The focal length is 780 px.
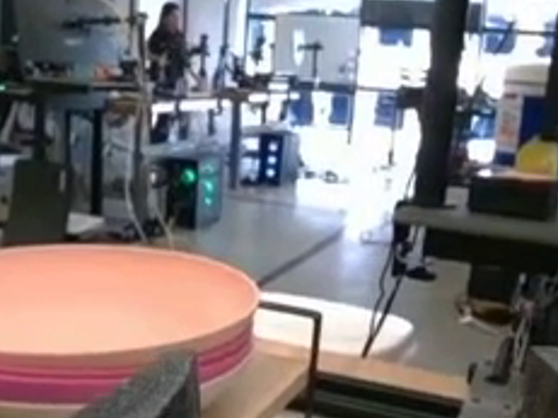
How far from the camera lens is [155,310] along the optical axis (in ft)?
1.480

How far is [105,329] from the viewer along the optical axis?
447mm

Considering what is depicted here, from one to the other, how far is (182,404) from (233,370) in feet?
1.005

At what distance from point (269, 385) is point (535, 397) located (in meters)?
0.363

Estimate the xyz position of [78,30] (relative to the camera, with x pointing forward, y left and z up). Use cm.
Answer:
(391.0, 98.2, 87.2)

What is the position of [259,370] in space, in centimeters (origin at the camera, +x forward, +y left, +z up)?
(46.8, 1.2, -9.8)

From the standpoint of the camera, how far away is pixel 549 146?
46.97 inches

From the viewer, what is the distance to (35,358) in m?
0.330

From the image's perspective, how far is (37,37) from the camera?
12.494ft

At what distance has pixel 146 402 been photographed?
85mm

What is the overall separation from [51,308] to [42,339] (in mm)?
28

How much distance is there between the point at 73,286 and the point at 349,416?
14.23 inches

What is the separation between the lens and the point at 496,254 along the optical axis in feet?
3.322

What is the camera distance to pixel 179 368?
0.097 metres

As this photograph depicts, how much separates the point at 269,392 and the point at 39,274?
6.14 inches

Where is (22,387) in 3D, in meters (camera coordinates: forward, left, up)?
(0.330, 0.109, -0.076)

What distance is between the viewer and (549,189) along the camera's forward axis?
40.91 inches
